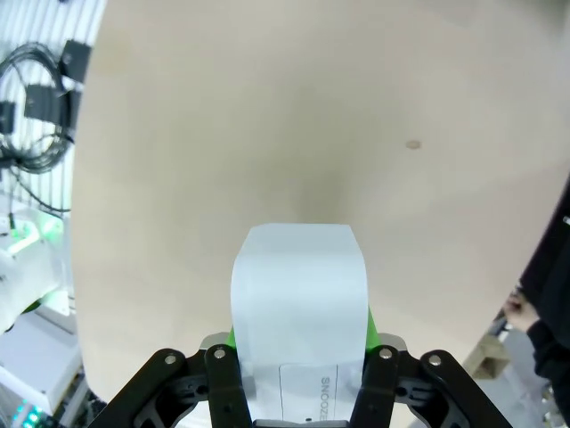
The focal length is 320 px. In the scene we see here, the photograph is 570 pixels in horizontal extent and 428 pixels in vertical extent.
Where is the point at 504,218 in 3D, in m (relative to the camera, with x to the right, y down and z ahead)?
(0.270, -0.003, 0.335)

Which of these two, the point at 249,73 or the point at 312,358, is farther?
the point at 249,73

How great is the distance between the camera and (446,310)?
0.388 metres

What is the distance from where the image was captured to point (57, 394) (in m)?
1.247

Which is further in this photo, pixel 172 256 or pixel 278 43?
pixel 172 256

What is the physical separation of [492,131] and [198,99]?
0.315 metres

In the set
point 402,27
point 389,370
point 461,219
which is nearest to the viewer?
point 389,370

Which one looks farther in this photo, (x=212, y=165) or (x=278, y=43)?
(x=212, y=165)

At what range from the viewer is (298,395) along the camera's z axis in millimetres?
104

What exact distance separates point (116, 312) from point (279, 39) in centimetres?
39.8

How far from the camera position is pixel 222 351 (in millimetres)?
102

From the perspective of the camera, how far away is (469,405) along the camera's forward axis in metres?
0.072

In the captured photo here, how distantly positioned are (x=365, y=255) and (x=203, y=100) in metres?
0.240

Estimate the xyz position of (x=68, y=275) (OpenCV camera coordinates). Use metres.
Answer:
(-0.441, 0.111, 0.545)

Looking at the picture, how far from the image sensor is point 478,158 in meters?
0.309

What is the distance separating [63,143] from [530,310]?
0.912 metres

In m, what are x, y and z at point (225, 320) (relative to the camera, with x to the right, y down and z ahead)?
(-0.077, 0.128, 0.395)

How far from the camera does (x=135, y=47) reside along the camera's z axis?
27.3cm

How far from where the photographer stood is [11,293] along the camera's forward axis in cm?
38.9

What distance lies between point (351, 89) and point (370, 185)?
0.099 meters

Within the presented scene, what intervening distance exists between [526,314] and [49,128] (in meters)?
0.953

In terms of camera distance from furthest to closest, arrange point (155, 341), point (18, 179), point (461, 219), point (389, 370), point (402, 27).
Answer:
1. point (18, 179)
2. point (155, 341)
3. point (461, 219)
4. point (402, 27)
5. point (389, 370)

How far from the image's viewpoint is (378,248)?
35.2cm
